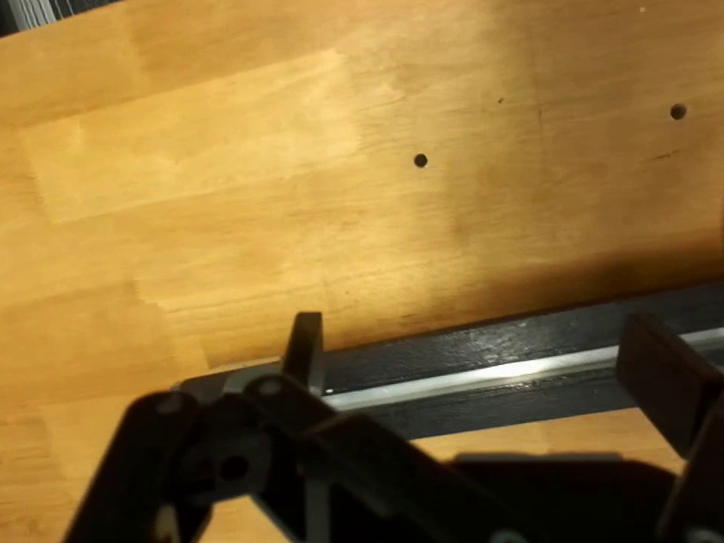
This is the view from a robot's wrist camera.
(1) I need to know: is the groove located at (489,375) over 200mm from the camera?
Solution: Yes
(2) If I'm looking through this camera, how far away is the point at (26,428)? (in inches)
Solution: About 20.1in.
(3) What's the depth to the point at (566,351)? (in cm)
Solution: Depth: 32.7cm.
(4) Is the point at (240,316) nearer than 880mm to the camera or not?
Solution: Yes
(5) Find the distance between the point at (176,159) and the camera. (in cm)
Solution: The depth is 41.7cm.
